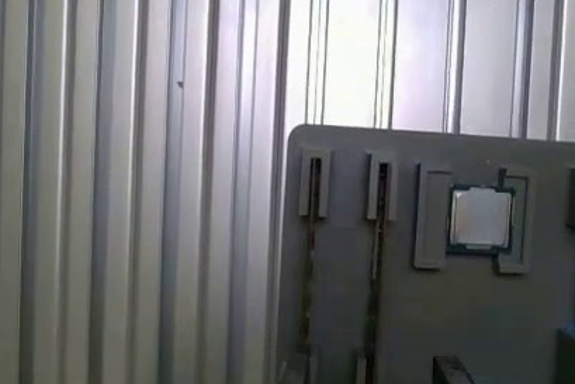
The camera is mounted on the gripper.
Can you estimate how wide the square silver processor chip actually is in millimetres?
32
